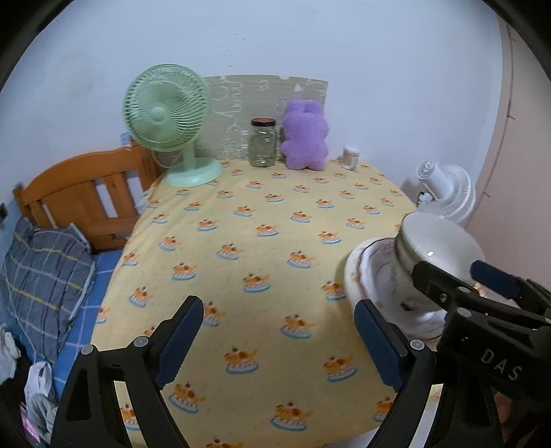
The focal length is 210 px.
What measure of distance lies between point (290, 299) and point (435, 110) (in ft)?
3.129

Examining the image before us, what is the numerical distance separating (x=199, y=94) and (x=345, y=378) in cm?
53.3

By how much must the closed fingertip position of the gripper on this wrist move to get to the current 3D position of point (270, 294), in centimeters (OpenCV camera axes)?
(-1.0, 4.0, 15.6)

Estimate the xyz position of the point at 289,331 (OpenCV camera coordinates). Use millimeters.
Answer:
(15, 113, 248)

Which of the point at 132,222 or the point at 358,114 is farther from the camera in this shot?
the point at 132,222

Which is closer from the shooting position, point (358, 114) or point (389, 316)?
point (389, 316)

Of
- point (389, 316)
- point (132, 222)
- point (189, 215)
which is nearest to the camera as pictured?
point (389, 316)

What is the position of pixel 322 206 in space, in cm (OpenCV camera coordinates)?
(10.1, -7.7, 46.0)

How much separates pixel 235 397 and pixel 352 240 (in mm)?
320

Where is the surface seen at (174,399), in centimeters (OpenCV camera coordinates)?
(-11.5, 17.7, 16.5)

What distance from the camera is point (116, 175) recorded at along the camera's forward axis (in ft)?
1.837

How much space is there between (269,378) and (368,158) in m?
0.784

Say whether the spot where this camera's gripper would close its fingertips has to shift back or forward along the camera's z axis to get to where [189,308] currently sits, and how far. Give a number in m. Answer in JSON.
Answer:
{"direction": "back", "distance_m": 0.036}

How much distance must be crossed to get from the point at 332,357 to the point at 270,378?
0.254 ft

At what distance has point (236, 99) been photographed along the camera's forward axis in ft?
1.716

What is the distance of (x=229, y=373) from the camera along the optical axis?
0.661 ft

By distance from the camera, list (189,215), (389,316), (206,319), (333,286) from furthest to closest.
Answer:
(189,215) > (333,286) > (206,319) > (389,316)

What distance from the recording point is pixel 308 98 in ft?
1.803

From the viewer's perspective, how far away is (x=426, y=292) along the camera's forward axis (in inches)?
3.85

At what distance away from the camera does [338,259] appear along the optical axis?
341 millimetres

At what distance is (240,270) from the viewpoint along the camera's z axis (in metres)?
0.316

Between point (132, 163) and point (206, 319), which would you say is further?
point (132, 163)

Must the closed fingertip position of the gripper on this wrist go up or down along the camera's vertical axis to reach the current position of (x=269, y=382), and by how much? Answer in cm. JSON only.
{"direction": "down", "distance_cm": 12.2}

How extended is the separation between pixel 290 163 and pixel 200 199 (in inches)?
11.16

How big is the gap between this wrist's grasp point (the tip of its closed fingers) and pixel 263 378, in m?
0.138

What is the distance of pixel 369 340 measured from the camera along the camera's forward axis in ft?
0.293

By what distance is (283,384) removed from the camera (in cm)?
19.5
